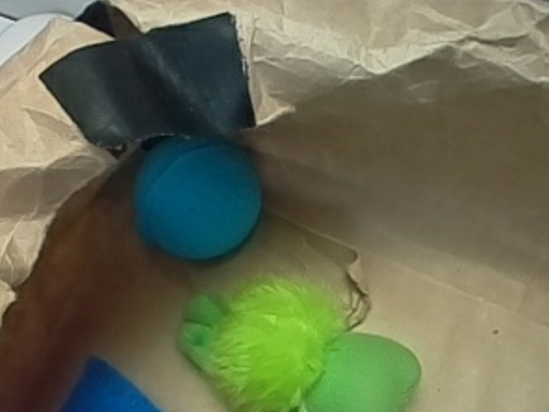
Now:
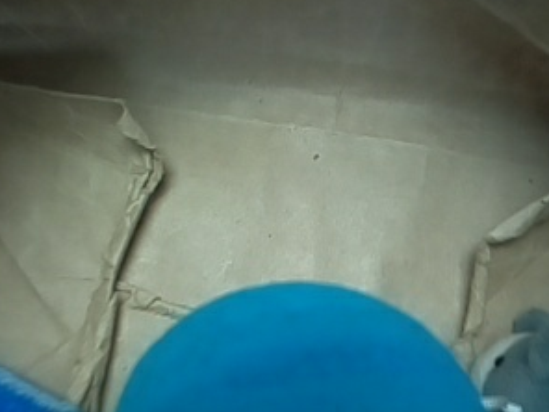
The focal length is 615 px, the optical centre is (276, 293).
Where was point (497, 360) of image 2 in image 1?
out of view
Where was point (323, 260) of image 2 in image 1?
out of view
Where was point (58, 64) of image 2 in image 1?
[296, 195]
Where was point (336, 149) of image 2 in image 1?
[515, 329]
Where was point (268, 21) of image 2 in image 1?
[486, 209]
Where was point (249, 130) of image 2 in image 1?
[442, 293]
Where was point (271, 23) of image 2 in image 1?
[488, 211]
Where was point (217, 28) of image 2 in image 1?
[440, 203]
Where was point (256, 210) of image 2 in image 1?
[432, 364]
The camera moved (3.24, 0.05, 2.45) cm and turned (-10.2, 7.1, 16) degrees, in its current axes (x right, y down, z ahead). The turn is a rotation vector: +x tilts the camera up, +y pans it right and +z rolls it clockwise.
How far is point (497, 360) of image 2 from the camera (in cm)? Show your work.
Match in image 1: out of view, so can't triangulate
Depth ≈ 16.1 cm
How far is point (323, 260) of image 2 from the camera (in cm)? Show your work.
Match in image 1: out of view, so can't triangulate
Depth ≈ 18.7 cm
